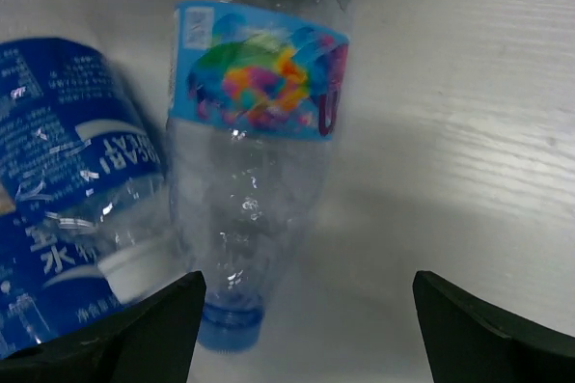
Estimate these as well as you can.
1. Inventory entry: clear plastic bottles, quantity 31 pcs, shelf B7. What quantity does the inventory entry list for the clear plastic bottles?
31 pcs
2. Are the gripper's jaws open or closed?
Open
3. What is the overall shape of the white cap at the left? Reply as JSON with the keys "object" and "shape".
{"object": "white cap", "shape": "cylindrical"}
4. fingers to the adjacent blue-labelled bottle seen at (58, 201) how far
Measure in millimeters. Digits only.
108
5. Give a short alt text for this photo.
Plastic bottles lying on a pale surface
